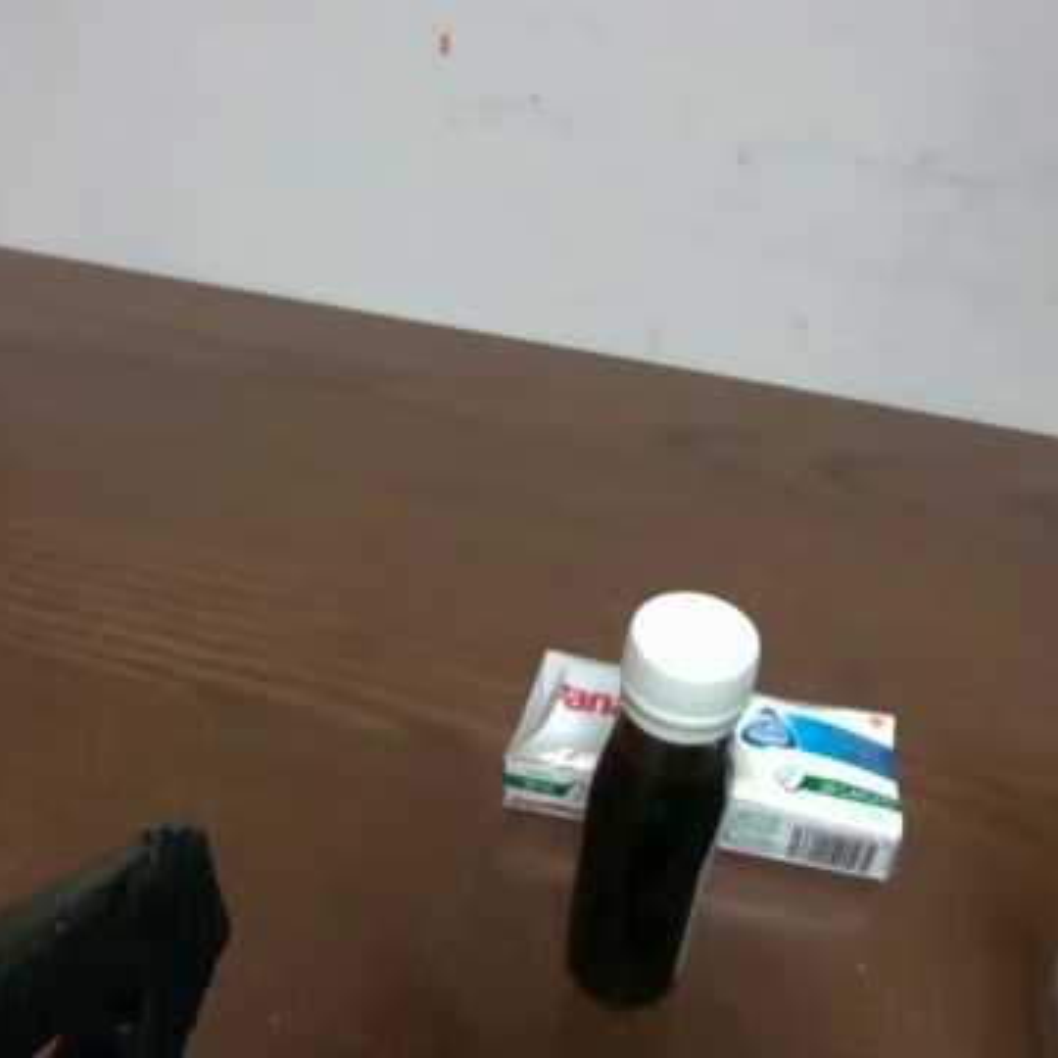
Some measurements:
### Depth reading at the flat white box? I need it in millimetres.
284

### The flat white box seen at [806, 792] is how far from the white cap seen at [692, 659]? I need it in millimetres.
100

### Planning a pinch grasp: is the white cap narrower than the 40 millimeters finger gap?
Yes

